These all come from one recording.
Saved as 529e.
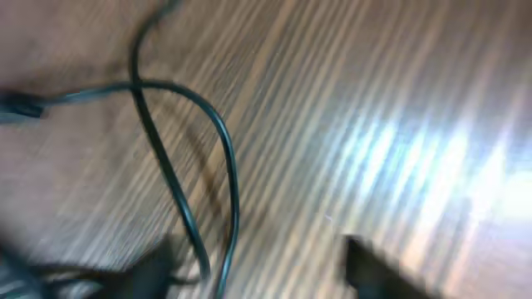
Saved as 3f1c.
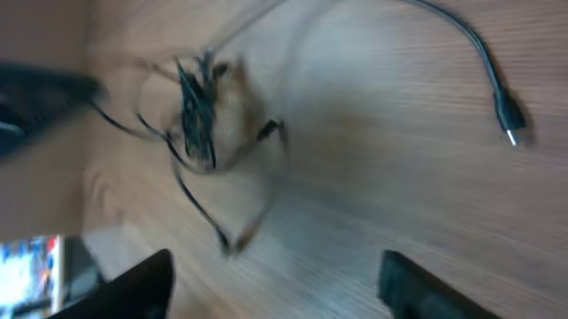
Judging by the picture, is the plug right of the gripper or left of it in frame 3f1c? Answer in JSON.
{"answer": "right"}
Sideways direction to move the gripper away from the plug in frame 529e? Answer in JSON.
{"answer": "right"}
